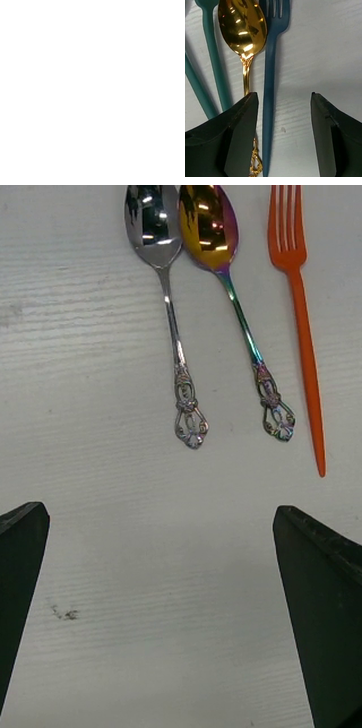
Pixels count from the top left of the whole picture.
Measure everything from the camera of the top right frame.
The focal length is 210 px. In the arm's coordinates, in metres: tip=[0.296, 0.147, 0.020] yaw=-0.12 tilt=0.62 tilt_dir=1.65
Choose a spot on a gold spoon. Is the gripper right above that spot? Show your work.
Gold spoon: at (241, 20)
Going straight down, the gripper lands at: (287, 89)
Gap right in the picture ≈ -0.025 m
Gap up in the picture ≈ 0.052 m
Picture right, in the arm's axes = (cos(yaw), sin(yaw)) = (cos(-0.12), sin(-0.12)) = (0.993, -0.120)
Picture up, in the arm's axes = (-sin(yaw), cos(yaw)) = (0.120, 0.993)
Move = gap right × picture right + gap up × picture up = -0.025 × (0.993, -0.120) + 0.052 × (0.120, 0.993) = (-0.019, 0.055) m
New position = tip + move = (0.296, 0.147) + (-0.019, 0.055) = (0.277, 0.202) m
Distance to move = √((-0.019)² + 0.055²) = 0.058 m
Lined up (within 0.02 m)? 0.058 ≥ 0.02, so no
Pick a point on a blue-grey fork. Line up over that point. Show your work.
Blue-grey fork: at (272, 36)
Going straight down, the gripper lands at: (287, 89)
Gap right in the picture ≈ -0.009 m
Gap up in the picture ≈ 0.040 m
Picture right, in the arm's axes = (cos(yaw), sin(yaw)) = (cos(-0.12), sin(-0.12)) = (0.993, -0.120)
Picture up, in the arm's axes = (-sin(yaw), cos(yaw)) = (0.120, 0.993)
Move = gap right × picture right + gap up × picture up = -0.009 × (0.993, -0.120) + 0.040 × (0.120, 0.993) = (-0.004, 0.041) m
New position = tip + move = (0.296, 0.147) + (-0.004, 0.041) = (0.292, 0.188) m
Distance to move = √((-0.004)² + 0.041²) = 0.041 m
Lined up to begin with (within 0.02 m)? 0.041 ≥ 0.02, so no
